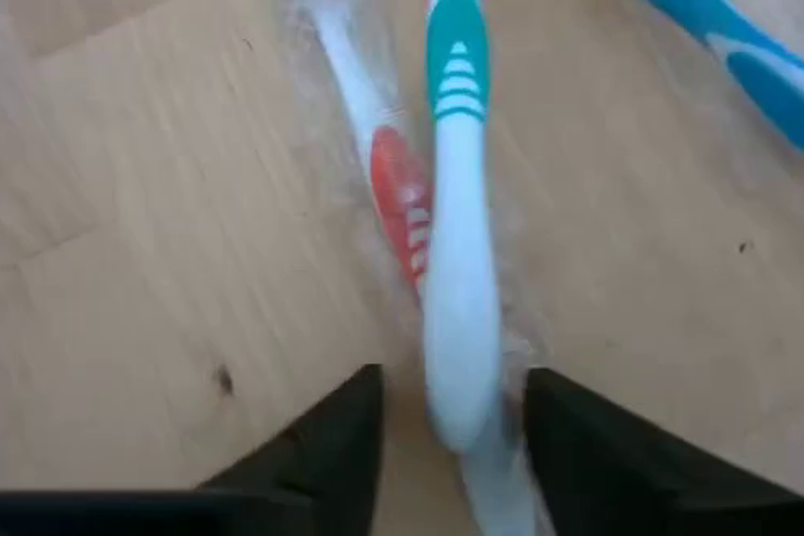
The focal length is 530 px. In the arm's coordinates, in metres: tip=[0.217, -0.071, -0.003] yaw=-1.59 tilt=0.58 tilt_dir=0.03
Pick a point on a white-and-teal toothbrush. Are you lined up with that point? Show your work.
White-and-teal toothbrush: pixel (458, 293)
Going straight down, the gripper lands at: (451, 383)
Offset right in the image ≈ 0.000 m
Offset up in the image ≈ 0.015 m
Image right, in the arm's axes = (cos(yaw), sin(yaw)) = (cos(-1.59), sin(-1.59)) = (-0.019, -1.000)
Image up, in the arm's axes = (-sin(yaw), cos(yaw)) = (1.000, -0.019)
Move = offset right × image right + offset up × image up = 0.000 × (-0.019, -1.000) + 0.015 × (1.000, -0.019) = (0.015, 0.000) m
Goal = tip + move = (0.217, -0.071) + (0.015, 0.000) = (0.232, -0.071) m
Length of the move = √(0.015² + 0.000²) = 0.015 m
Lined up (within 0.02 m)? 0.015 < 0.02, so yes
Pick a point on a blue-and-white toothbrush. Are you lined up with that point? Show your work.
Blue-and-white toothbrush: pixel (764, 88)
Going straight down, the gripper lands at: (451, 383)
Offset right in the image ≈ 0.070 m
Offset up in the image ≈ 0.063 m
Image right, in the arm's axes = (cos(yaw), sin(yaw)) = (cos(-1.59), sin(-1.59)) = (-0.019, -1.000)
Image up, in the arm's axes = (-sin(yaw), cos(yaw)) = (1.000, -0.019)
Move = offset right × image right + offset up × image up = 0.070 × (-0.019, -1.000) + 0.063 × (1.000, -0.019) = (0.062, -0.071) m
Goal = tip + move = (0.217, -0.071) + (0.062, -0.071) = (0.279, -0.142) m
Length of the move = √(0.062² + (-0.071)²) = 0.094 m
Lined up (within 0.02 m)? 0.094 ≥ 0.02, so no
